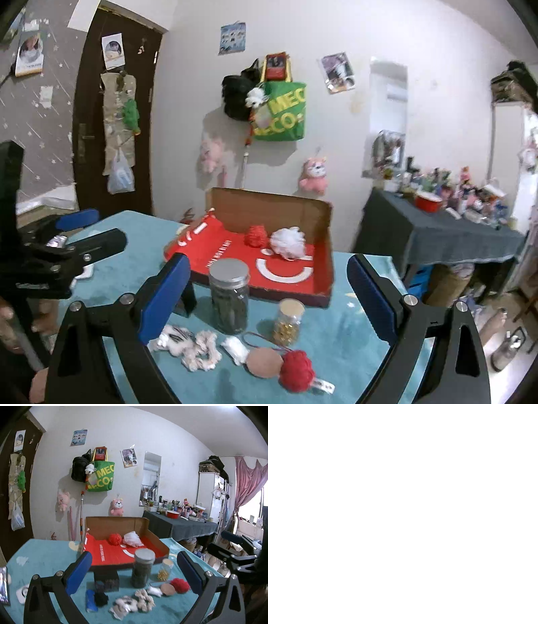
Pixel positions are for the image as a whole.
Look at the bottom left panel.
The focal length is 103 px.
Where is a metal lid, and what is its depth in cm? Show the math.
Location: (145, 553)
Endpoints: (134, 556), (155, 556)
Size in pixels = 155 - 134 = 21 px
Actual size ≈ 5.6 cm
Distance = focal length * actual size / size in pixels = 103 * 5.6 / 21 = 27.5 cm
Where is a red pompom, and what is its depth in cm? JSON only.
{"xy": [115, 538], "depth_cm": 52.1}
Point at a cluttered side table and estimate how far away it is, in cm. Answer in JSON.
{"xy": [181, 523], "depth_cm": 106.7}
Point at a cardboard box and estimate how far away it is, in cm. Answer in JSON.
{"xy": [157, 538], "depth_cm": 50.7}
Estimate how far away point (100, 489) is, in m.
1.135
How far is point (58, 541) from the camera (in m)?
0.461
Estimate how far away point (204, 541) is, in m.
1.549
